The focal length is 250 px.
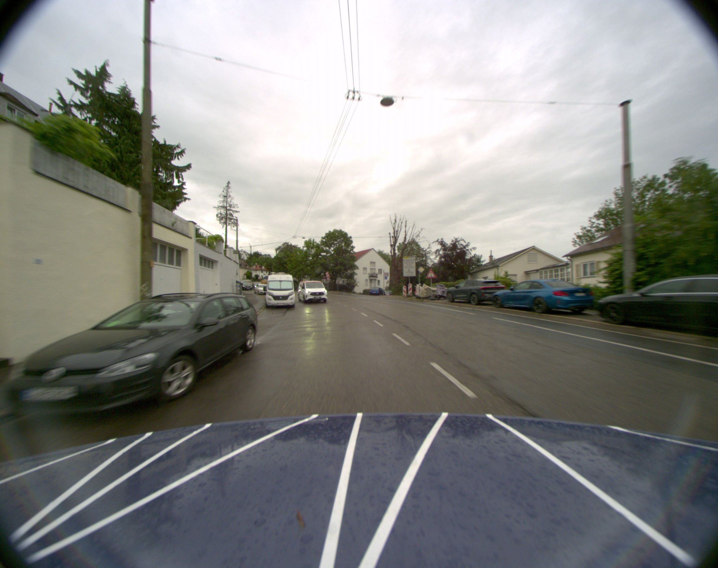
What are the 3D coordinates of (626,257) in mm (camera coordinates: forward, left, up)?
(9968, -10519, 1168)

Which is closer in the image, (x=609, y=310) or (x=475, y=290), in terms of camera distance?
(x=609, y=310)

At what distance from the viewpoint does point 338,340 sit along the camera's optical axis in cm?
766

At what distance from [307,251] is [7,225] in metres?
57.9

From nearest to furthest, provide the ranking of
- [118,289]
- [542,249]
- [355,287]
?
[118,289] < [542,249] < [355,287]

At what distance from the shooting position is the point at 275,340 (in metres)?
7.98

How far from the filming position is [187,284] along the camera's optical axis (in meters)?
11.1

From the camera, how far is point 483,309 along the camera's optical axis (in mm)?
14097

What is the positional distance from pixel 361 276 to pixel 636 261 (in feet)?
159

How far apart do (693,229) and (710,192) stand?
2.29 metres

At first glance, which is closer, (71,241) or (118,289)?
(71,241)

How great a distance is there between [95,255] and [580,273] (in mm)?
33622

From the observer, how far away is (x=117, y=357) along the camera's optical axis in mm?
3230

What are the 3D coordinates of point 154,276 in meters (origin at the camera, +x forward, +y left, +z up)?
(9.33, 7.61, 0.37)

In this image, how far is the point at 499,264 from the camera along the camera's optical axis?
3798 cm

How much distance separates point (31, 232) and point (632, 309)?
14.5 meters

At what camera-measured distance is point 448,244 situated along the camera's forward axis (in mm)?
44063

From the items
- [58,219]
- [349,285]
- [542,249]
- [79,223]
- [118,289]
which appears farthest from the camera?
[349,285]

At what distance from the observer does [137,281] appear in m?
8.02

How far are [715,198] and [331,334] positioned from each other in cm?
1331

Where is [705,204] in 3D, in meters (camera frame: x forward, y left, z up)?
(8.43, -11.55, 2.73)

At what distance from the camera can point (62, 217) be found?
581 centimetres

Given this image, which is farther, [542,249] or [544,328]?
[542,249]
